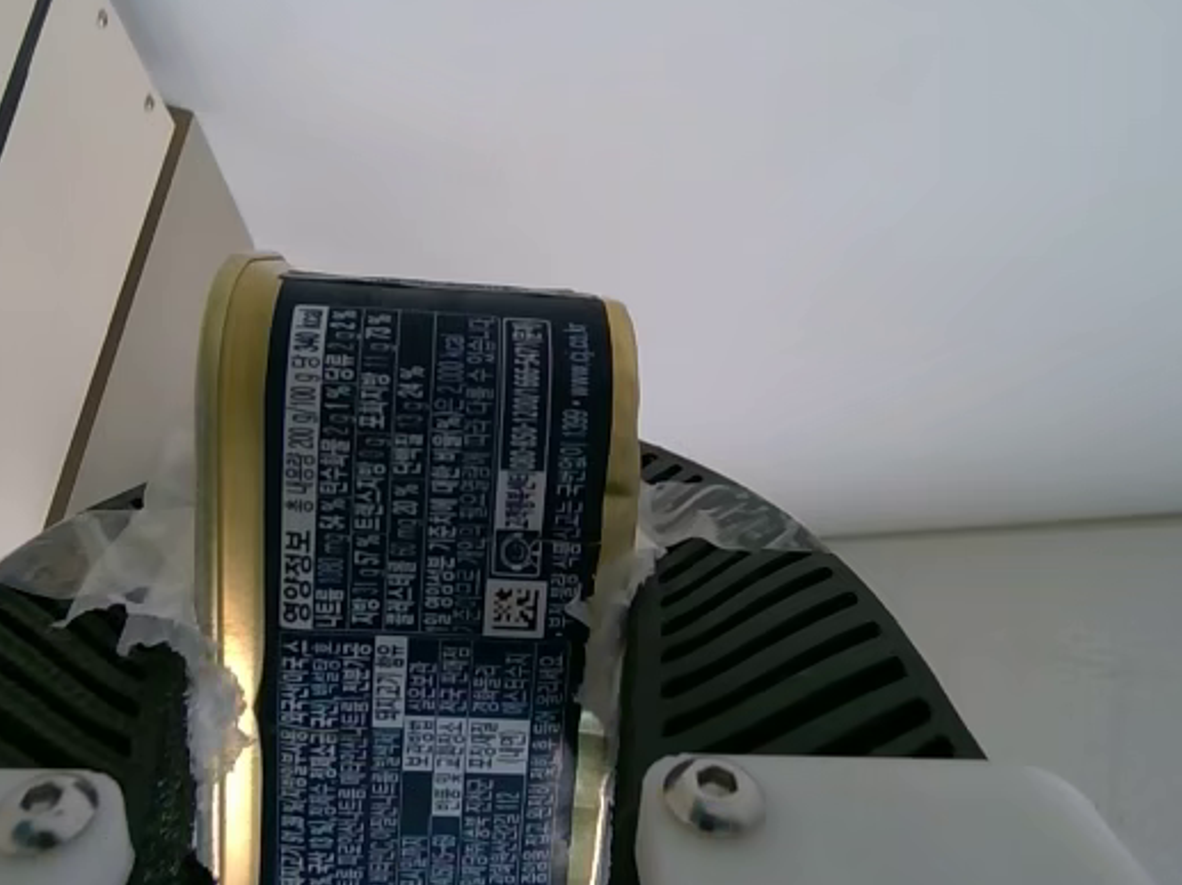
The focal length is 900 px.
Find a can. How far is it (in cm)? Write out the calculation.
Position in the image: (440, 620)
Opposite edges: (200, 614), (568, 614)
Size in the image = 568 - 200 = 368 px
Physical size ≈ 4.1 cm
Depth = focal length · physical size / size in the image = 900 · 4.1 / 368 = 10.0 cm
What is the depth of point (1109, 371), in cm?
102.1
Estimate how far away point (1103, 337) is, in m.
0.960
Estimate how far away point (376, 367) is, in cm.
9.7
